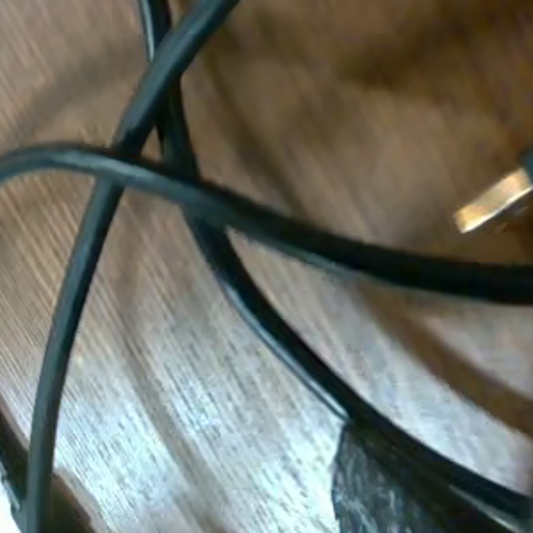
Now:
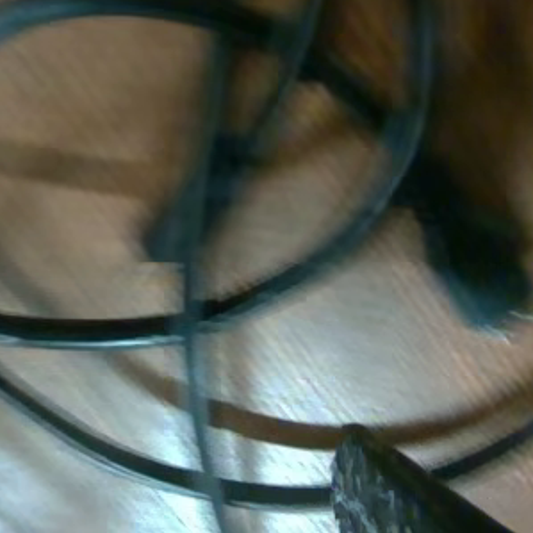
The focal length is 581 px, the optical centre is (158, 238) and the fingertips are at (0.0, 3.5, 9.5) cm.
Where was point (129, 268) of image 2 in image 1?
[448, 205]
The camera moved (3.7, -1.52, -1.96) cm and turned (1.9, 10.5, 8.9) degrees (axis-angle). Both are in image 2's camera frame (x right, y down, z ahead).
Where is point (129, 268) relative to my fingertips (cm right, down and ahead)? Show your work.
In image 1: (448, 205)
Lens distortion: small
With the camera's turn undone = (448, 205) rotated by (-1.9, -10.5, -8.9) degrees = (318, 192)
Parallax in x = 318 - 129 = 189 px
Pixels from centre = 318 - 158 = 160 px
Depth = (focal length · move right - pixels from centre · move ahead) / parallax = (581 · 3.7 - 160 · (-1.96)) / 189 = (2149.7 - (-313.6)) / 189 = 2463.3 / 189 = 13.0 cm
Right of the camera = (x - centre x) · depth / focal length = (129 - 158) · 13.0 / 581 = -0.6 cm
Down from the camera = (y - centre y) · depth / focal length = (268 - 238) · 13.0 / 581 = 0.7 cm
From the fingertips = (right, down, depth) - fingertips = (-0.6, 0.7, 13.0) - (0.0, 3.5, 9.5) = (-0.6, -2.8, 3.5) cm
Would closing now pinch that exact spot? no
